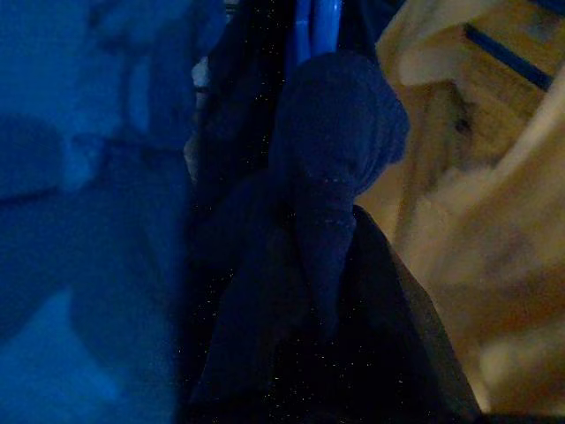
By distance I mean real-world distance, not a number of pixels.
- For the log: distance between point <321, 358> and point <253, 244>? Tell me briefly.
- Roughly 2.4 centimeters.
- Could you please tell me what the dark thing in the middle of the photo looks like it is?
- A piece of dark, bunched-up fabric
- What's the distance between point <336, 170> and the point seen at <327, 177>? Tell me briefly.
- They're about 0.3 centimeters apart.
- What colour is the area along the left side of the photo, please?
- The left side of the photo is blue.
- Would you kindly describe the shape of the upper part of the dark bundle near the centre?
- Its upper part is rounded, like a bulging knob.
- Does the gap between the lens and the point seen at <327, 177> exceed 10 centimeters? True or false?
- false
- what is distance of point <335, 365> to the camera
Tell me briefly.
- 6.4 centimeters.
